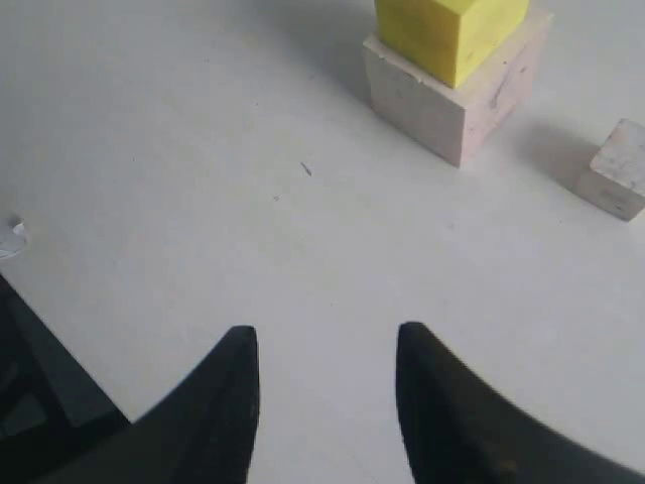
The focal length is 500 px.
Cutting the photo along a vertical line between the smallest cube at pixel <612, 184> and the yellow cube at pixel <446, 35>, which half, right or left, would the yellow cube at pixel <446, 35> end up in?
left
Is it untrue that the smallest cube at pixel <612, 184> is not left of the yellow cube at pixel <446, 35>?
no
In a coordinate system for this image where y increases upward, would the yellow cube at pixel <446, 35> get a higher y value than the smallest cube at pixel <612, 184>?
yes
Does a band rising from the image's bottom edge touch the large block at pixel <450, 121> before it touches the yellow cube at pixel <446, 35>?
yes
